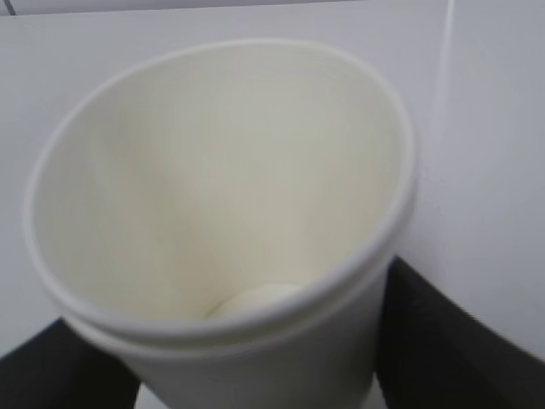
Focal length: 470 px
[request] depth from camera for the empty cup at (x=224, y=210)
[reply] 134 millimetres
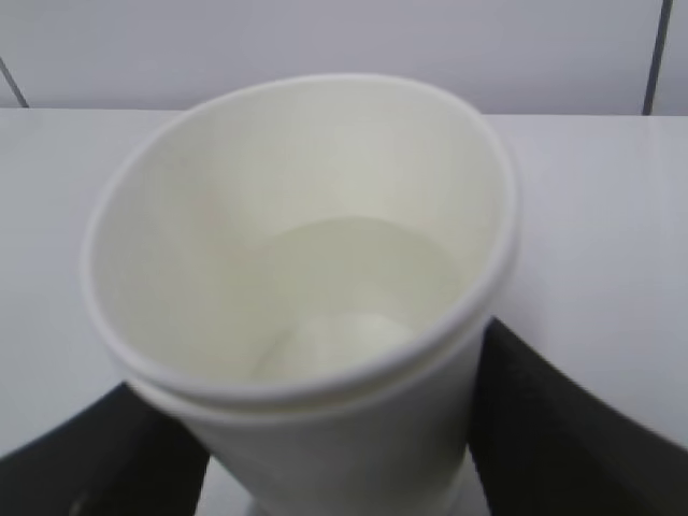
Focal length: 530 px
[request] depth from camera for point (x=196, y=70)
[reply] 328 millimetres
